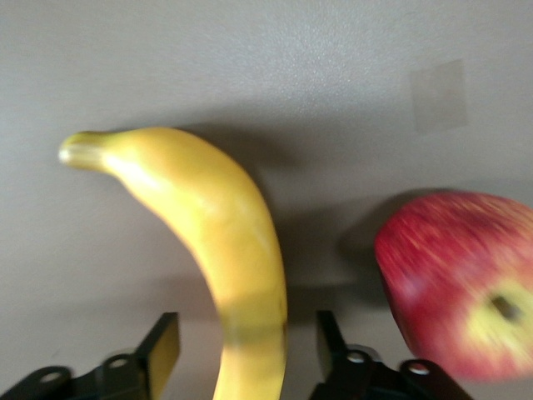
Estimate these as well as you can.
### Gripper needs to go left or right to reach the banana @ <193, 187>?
left

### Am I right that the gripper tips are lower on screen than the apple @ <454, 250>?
Yep.

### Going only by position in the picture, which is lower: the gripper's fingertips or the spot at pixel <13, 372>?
The spot at pixel <13, 372>.

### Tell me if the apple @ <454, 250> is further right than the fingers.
Yep.

